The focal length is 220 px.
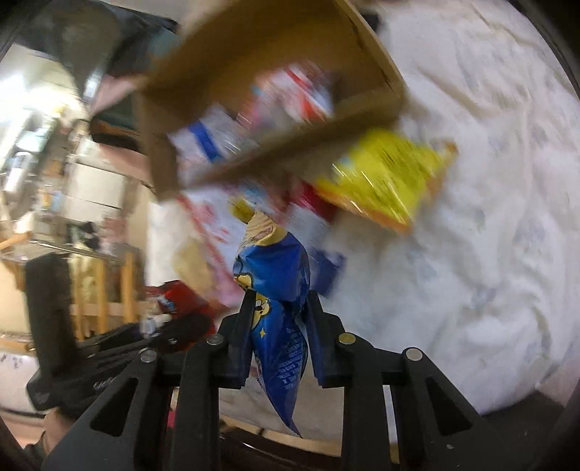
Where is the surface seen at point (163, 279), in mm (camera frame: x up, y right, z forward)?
(-67, -206, 348)

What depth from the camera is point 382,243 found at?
167 millimetres

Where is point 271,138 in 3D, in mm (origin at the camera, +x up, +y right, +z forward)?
(75, -7, 153)

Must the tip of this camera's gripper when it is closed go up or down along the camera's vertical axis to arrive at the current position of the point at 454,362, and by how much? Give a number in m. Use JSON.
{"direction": "down", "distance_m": 0.054}

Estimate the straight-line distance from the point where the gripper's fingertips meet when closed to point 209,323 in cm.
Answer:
7.5

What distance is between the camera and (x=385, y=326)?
151 mm

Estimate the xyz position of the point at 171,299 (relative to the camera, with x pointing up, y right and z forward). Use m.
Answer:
(-0.042, -0.080, 0.145)

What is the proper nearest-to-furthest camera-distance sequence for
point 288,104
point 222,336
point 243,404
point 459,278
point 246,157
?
1. point 222,336
2. point 459,278
3. point 288,104
4. point 246,157
5. point 243,404

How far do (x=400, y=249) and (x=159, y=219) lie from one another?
416 mm

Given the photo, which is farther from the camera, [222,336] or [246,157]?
[246,157]

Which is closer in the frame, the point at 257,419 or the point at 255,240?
the point at 255,240

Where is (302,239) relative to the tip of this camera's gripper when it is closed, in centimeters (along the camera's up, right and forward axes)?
(3.8, 1.8, 6.3)

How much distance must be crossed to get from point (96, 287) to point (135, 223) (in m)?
0.770

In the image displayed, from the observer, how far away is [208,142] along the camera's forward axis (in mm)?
238

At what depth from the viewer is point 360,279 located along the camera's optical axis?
17.3 cm

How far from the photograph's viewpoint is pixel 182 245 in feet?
1.076

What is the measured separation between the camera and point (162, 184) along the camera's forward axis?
9.77 inches

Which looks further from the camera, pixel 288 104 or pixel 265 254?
pixel 288 104

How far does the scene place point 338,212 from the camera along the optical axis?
0.195m

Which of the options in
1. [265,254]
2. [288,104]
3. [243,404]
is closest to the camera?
[265,254]

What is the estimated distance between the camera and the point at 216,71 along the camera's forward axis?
0.831ft

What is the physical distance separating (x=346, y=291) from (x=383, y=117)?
15.9cm

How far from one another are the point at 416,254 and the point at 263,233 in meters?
0.121

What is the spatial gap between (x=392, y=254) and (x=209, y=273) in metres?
0.202

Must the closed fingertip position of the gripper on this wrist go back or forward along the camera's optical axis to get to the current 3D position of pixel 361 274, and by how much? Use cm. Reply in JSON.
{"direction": "forward", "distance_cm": 4.4}

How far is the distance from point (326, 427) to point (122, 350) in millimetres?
187

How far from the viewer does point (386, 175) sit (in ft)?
0.374
